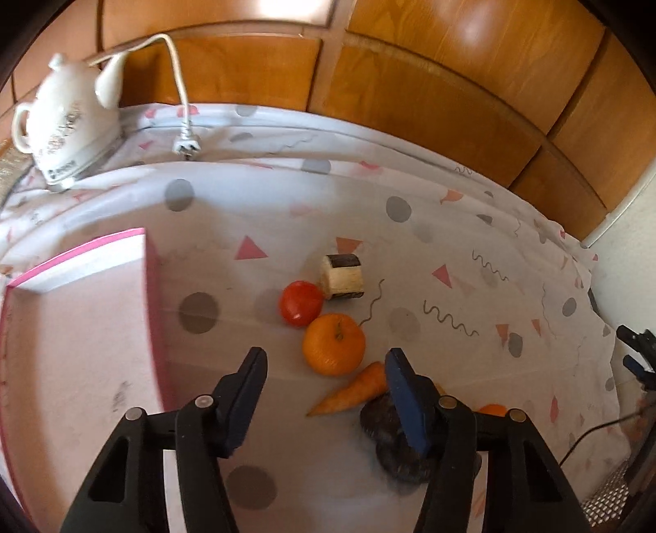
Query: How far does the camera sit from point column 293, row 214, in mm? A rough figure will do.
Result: Approximately 225 mm.
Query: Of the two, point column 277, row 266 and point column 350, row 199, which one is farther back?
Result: Point column 350, row 199.
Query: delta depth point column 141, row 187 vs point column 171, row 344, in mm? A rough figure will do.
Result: Approximately 34 mm.
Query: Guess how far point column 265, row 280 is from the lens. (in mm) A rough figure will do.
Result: Approximately 186 mm.
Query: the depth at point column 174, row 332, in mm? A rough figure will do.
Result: Approximately 147 mm.
